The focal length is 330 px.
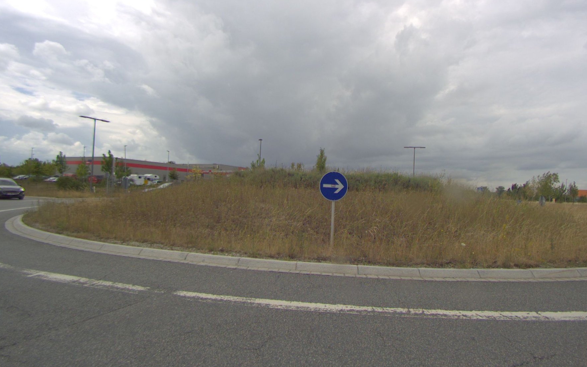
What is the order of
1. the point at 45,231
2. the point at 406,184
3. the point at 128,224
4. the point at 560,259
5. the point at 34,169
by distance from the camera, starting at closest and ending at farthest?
the point at 560,259
the point at 45,231
the point at 128,224
the point at 406,184
the point at 34,169

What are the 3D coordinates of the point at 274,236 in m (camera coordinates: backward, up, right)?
(-7.46, -1.17, -0.42)

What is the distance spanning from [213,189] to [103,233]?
15.5 feet

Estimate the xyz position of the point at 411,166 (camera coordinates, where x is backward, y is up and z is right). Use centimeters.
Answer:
(-4068, 210, 1488)

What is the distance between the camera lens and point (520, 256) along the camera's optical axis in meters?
6.31

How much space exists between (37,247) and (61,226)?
1.84 meters

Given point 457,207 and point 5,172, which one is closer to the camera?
point 457,207

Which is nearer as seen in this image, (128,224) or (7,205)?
(128,224)

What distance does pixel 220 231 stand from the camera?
7.99 metres

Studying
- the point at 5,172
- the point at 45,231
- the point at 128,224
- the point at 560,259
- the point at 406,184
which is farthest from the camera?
the point at 5,172

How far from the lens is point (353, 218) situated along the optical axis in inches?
339

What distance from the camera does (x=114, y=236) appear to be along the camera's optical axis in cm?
744

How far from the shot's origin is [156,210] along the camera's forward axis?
10.3 meters

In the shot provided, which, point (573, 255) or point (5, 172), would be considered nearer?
point (573, 255)

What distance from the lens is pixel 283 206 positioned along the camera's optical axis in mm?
9793

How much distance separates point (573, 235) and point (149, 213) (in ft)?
40.7

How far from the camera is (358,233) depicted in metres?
7.91

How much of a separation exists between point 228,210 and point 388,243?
195 inches

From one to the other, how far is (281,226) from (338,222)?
153 cm

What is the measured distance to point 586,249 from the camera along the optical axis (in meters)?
7.16

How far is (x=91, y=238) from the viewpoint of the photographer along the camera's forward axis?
712 cm

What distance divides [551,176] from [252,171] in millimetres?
58890

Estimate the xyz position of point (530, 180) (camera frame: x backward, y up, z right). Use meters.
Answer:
(-72.52, 0.59, 53.64)
